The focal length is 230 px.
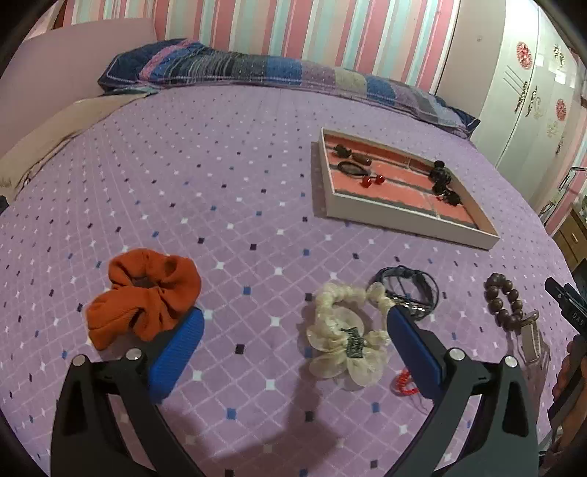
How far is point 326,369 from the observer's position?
0.457ft

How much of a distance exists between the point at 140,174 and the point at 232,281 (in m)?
0.248

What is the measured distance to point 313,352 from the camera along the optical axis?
16.0 cm

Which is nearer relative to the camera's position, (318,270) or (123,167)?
(318,270)

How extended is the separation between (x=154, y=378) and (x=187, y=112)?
0.643m

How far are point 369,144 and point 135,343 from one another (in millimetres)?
497

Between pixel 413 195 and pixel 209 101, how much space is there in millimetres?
651

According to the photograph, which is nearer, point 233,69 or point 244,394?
point 244,394

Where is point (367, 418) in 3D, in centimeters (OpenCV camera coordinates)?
(5.5, 13.4, 12.5)

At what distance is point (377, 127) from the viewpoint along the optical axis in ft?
2.027

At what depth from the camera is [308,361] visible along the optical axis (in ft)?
0.505

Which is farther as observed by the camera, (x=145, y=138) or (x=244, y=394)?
(x=145, y=138)

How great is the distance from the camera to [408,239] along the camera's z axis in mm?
271

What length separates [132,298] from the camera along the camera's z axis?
0.100 meters

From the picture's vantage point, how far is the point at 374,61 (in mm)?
1204

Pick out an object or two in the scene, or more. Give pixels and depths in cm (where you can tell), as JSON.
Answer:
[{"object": "shallow white tray", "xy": [400, 220], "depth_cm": 26.7}, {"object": "orange scrunchie", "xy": [143, 294], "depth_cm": 10.8}, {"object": "red string", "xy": [404, 382]}, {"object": "cream lace scrunchie", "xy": [345, 341]}, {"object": "black cord bracelet", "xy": [411, 290]}]

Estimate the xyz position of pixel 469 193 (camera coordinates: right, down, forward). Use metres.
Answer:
(0.376, -0.100, 0.368)

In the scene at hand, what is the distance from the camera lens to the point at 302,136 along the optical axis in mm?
444
